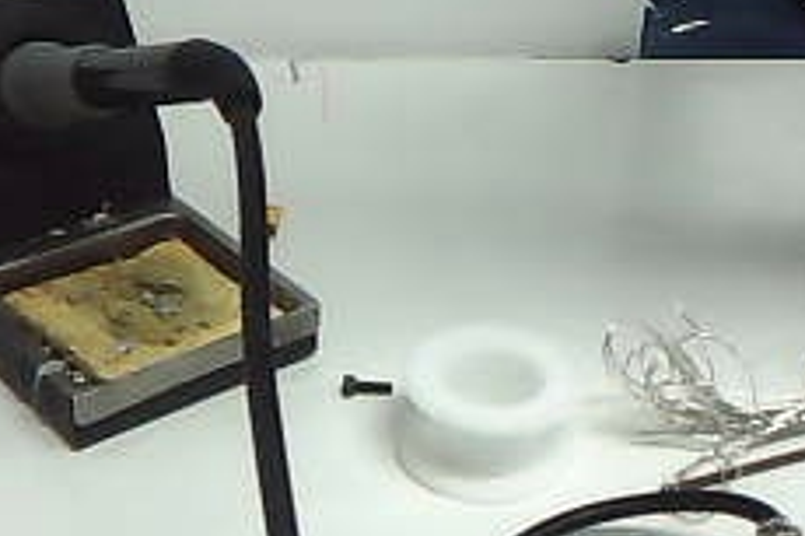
Wider than 3 cm? I mean the tape roll at (488, 404). True or false? -> True.
From the camera, how far is the tape roll at (488, 404)? Give it in centimetres. -> Approx. 40.2 cm.
